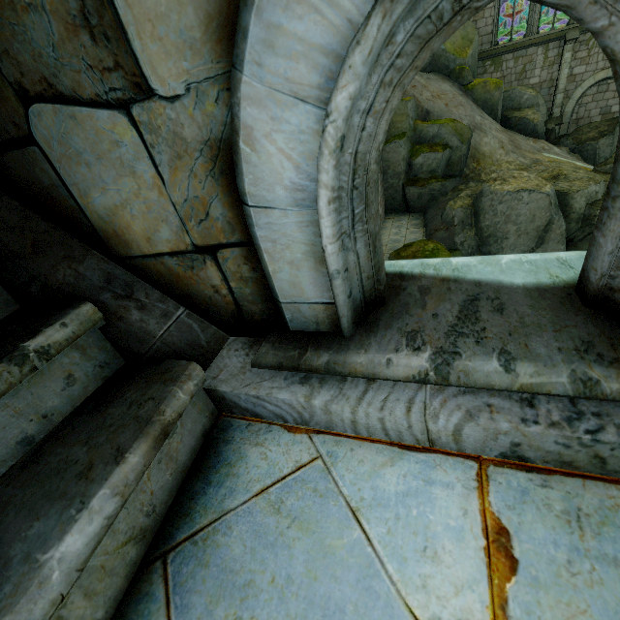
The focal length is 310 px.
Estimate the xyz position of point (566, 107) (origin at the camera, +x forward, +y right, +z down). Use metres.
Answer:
(20.30, 16.78, -13.29)

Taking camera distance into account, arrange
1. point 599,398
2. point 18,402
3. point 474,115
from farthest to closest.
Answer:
point 474,115, point 18,402, point 599,398

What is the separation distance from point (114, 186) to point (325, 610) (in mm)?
1384

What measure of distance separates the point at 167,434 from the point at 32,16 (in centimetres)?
120

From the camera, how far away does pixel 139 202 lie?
1110 mm

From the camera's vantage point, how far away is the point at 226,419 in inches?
46.2

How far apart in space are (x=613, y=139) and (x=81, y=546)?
27382mm

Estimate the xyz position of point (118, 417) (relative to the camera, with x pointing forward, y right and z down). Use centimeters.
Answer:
(96, -59, 33)

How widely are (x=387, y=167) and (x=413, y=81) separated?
208 inches

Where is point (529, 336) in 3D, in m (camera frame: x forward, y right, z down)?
(0.92, 0.65, 0.08)

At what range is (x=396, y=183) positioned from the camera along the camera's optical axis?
16.7m

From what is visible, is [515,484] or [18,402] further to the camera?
[18,402]

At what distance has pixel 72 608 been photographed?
2.25 feet

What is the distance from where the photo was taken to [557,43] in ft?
61.6

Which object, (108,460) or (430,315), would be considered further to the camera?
(430,315)

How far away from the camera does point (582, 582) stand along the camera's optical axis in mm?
632

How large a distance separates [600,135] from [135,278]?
26869 millimetres

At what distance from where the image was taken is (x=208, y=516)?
91 centimetres

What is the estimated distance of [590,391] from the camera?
767 millimetres

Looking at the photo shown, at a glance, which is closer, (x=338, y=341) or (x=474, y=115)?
(x=338, y=341)

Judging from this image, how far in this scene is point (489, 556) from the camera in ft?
2.28

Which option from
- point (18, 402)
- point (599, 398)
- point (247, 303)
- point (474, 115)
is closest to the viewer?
point (599, 398)

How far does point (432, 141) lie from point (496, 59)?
10.0 meters
